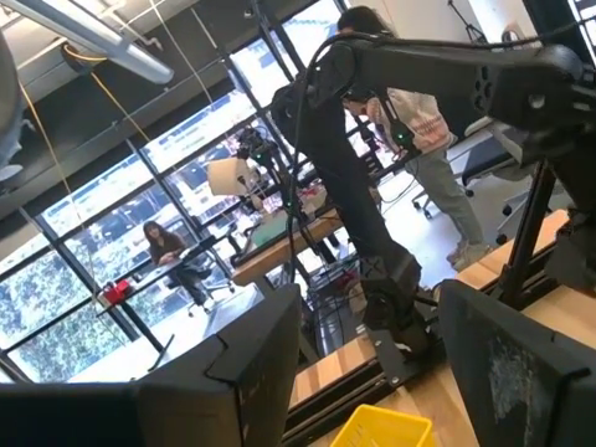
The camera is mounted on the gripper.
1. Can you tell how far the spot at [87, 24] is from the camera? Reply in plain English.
Somewhere near 298 cm.
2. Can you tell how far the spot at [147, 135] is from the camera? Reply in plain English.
Somewhere near 387 cm.
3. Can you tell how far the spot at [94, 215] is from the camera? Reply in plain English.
Somewhere near 399 cm.
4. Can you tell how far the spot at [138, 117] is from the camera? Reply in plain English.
Somewhere near 385 cm.
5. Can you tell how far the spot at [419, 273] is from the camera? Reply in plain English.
Somewhere near 54 cm.
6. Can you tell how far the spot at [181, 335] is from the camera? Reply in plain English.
Somewhere near 405 cm.
